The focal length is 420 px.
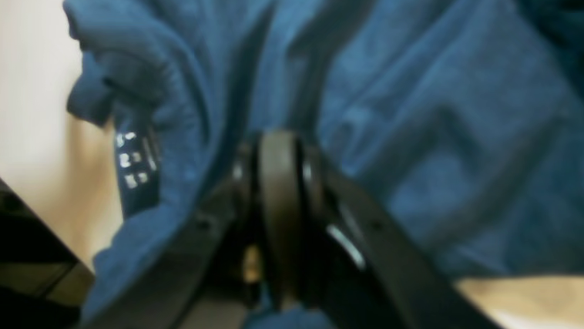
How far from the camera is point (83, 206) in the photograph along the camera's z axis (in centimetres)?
32.7

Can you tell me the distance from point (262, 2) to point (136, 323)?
239 millimetres

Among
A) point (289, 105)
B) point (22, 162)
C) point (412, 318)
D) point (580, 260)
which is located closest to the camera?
point (412, 318)

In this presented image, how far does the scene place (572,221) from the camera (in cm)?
15.9

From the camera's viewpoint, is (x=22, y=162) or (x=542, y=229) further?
(x=22, y=162)

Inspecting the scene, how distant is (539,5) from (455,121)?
0.195 ft

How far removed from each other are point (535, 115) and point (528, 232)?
4.8 centimetres

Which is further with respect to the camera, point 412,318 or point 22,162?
point 22,162

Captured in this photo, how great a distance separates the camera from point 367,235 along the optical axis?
0.260 ft

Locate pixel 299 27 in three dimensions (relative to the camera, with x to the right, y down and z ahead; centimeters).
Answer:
(0.4, -7.5, 24.0)

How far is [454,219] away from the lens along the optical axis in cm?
18.0

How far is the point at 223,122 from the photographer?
0.799 ft

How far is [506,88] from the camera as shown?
0.183 metres

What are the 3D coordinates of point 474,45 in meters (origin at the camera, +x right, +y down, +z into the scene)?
(0.081, -0.052, 0.190)

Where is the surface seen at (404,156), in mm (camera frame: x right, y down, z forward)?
(51, -4, 191)

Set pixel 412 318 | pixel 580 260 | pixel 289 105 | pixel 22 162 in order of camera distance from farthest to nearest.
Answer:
pixel 22 162
pixel 289 105
pixel 580 260
pixel 412 318

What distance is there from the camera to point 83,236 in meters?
0.318

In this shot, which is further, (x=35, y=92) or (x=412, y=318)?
(x=35, y=92)

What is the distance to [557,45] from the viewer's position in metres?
0.181

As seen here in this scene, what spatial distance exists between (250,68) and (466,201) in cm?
14.6

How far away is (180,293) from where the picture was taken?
0.065m

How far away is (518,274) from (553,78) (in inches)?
3.23

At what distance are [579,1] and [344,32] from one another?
109 millimetres
